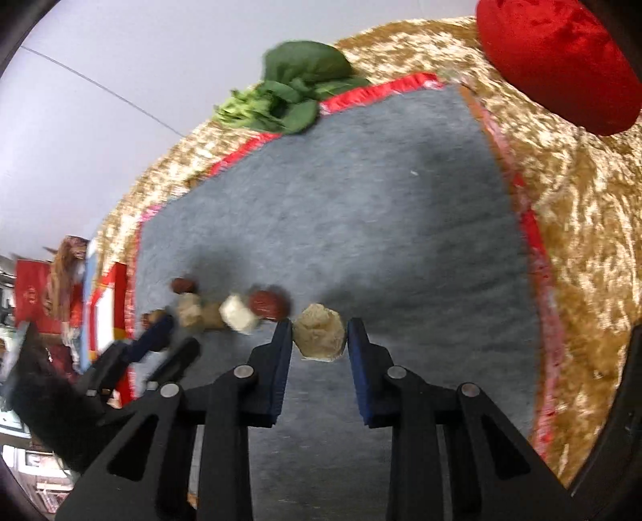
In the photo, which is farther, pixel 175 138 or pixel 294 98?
pixel 175 138

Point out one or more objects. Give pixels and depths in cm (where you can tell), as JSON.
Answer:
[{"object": "plump red cushion", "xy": [558, 60]}, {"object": "red border strip", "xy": [373, 94], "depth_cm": 14.3}, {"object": "grey felt mat", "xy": [361, 192], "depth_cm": 14.5}]

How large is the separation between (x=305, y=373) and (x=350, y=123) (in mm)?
168

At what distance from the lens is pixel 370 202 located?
0.465ft

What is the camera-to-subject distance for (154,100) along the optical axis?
229 mm

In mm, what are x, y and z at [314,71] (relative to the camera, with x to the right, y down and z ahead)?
(-3, -150, 147)

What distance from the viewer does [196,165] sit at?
10.14 inches

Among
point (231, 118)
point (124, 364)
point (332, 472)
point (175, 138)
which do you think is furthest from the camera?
point (175, 138)

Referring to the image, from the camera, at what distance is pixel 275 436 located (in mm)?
135

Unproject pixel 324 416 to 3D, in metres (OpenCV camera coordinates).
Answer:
(0.004, 0.089, 0.126)

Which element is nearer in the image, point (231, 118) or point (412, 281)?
point (412, 281)

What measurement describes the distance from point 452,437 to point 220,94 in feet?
1.272

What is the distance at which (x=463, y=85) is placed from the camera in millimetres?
108

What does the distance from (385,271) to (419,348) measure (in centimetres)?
4.6

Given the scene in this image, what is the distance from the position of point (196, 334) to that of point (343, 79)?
0.256 meters

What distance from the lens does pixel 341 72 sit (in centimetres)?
15.2

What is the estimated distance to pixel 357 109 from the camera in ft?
0.488

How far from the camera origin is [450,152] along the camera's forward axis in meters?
0.117
